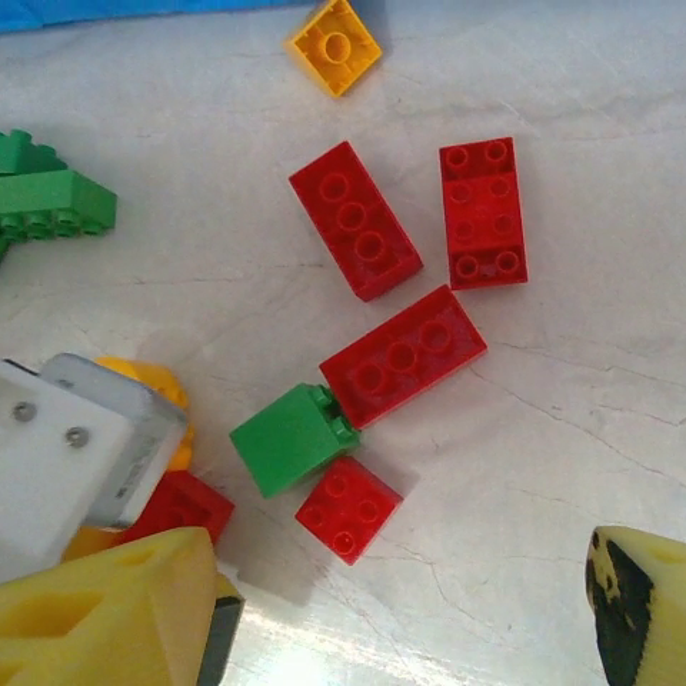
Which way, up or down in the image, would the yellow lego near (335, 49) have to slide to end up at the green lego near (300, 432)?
down
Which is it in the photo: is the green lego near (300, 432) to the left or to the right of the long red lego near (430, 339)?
left
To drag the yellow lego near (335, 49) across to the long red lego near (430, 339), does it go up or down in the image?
down
